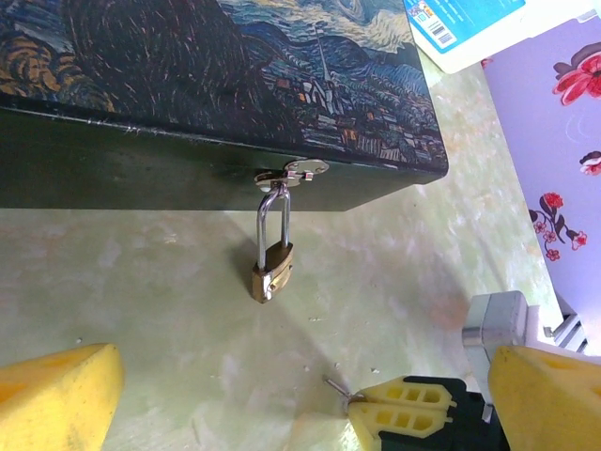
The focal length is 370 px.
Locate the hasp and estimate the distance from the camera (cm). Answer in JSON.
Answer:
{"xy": [292, 171], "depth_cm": 15.8}

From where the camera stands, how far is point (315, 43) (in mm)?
174

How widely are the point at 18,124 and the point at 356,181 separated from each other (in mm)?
150

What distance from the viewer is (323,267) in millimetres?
260

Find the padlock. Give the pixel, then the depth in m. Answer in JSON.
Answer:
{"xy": [272, 269], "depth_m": 0.198}

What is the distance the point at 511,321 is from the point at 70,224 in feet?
0.655

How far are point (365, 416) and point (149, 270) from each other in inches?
5.95

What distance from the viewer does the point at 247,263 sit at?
0.720 ft

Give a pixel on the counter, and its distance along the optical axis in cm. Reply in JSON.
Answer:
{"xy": [141, 282], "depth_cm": 17.7}

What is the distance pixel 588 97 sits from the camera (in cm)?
58.4

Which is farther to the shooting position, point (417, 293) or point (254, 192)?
point (417, 293)

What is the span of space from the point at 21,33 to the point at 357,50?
0.501 feet

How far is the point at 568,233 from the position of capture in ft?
2.028

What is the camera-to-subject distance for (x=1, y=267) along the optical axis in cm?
14.4

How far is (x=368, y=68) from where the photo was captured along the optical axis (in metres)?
0.200

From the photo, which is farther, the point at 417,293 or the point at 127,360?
the point at 417,293

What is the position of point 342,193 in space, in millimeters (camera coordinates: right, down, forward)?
(25, -20, 225)

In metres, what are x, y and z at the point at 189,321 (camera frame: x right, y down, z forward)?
(-0.057, 0.049, 0.187)

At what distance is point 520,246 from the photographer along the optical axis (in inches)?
20.83

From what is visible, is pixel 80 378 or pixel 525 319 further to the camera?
pixel 525 319

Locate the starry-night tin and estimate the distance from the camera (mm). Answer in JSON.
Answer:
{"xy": [187, 85], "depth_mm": 121}
